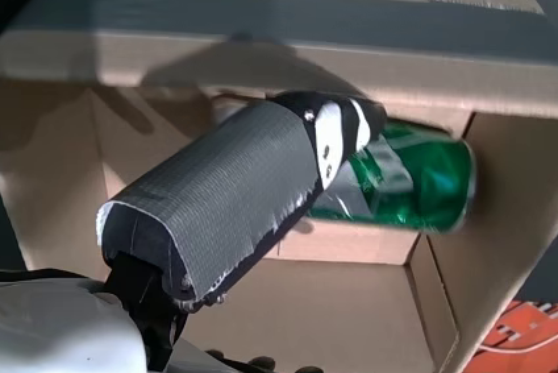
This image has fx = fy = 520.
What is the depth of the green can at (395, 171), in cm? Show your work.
Physical span ≈ 5.2 cm
Edge pixels: (389, 224), (402, 122)
Apparent span = √((402 − 389)² + (224 − 122)²) = 103 px
Depth = focal length × physical span ÷ apparent span = 520 × 5.2 ÷ 103 = 26.3 cm
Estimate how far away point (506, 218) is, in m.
0.239
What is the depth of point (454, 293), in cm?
28.3
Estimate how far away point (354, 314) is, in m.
0.326
